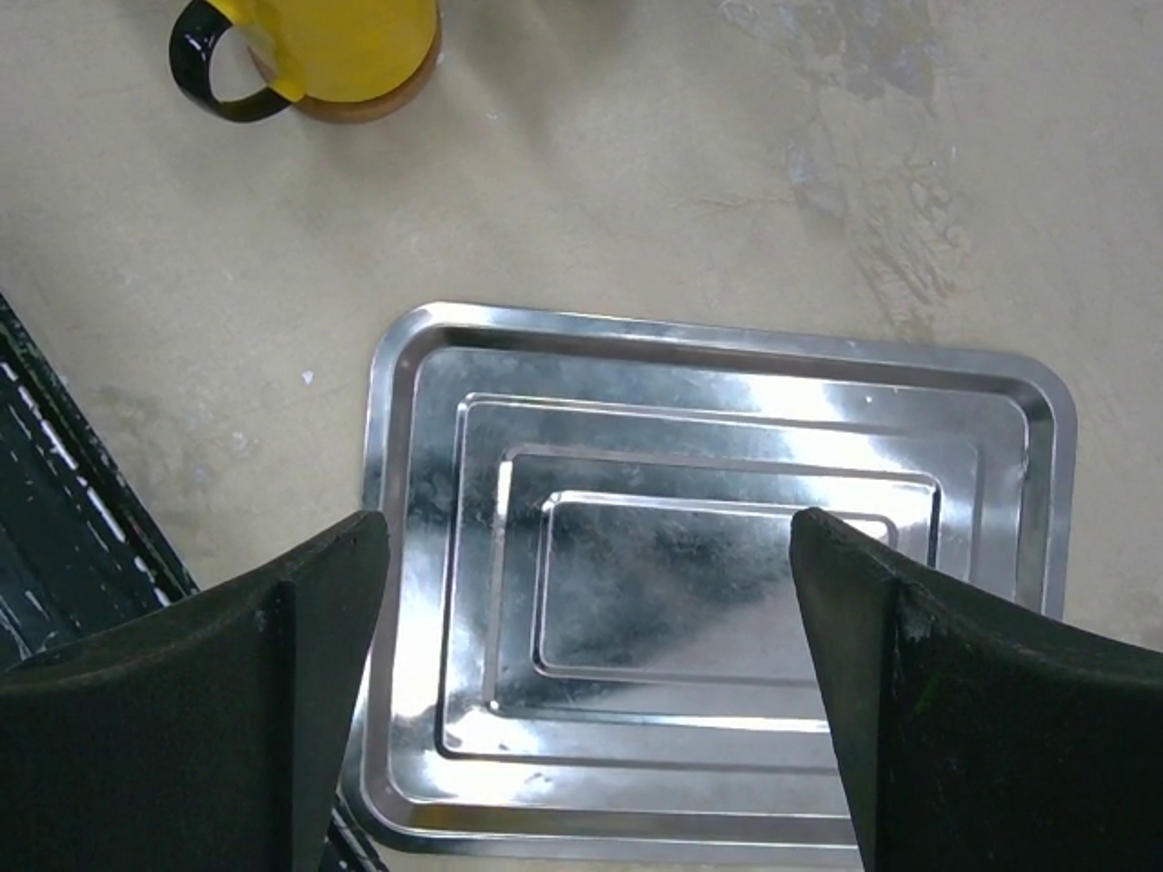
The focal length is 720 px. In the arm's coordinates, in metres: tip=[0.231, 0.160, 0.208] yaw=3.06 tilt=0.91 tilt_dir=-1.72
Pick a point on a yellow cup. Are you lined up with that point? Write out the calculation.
Yellow cup: pixel (346, 59)
Going straight down, the gripper lands at: (557, 483)
Error right in the picture ≈ -0.087 m
Error up in the picture ≈ 0.176 m
Picture right, in the arm's axes = (cos(yaw), sin(yaw)) = (cos(3.06), sin(3.06)) = (-0.997, 0.082)
Picture up, in the arm's axes = (-sin(yaw), cos(yaw)) = (-0.082, -0.997)
Move = error right · picture right + error up · picture up = -0.087 · (-0.997, 0.082) + 0.176 · (-0.082, -0.997) = (0.072, -0.183) m
Target = tip + move = (0.231, 0.160) + (0.072, -0.183) = (0.303, -0.023) m
Distance to move = √(0.072² + (-0.183)²) = 0.197 m
Lined up (within 0.02 m)? 0.197 ≥ 0.02, so no
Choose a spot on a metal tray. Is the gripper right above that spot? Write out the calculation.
Metal tray: pixel (591, 682)
Going straight down, the gripper lands at: (557, 483)
Error right in the picture ≈ 0.016 m
Error up in the picture ≈ -0.097 m
Picture right, in the arm's axes = (cos(yaw), sin(yaw)) = (cos(3.06), sin(3.06)) = (-0.997, 0.082)
Picture up, in the arm's axes = (-sin(yaw), cos(yaw)) = (-0.082, -0.997)
Move = error right · picture right + error up · picture up = 0.016 · (-0.997, 0.082) + (-0.097) · (-0.082, -0.997) = (-0.008, 0.098) m
Target = tip + move = (0.231, 0.160) + (-0.008, 0.098) = (0.223, 0.258) m
Distance to move = √((-0.008)² + 0.098²) = 0.098 m
Lined up (within 0.02 m)? 0.098 ≥ 0.02, so no
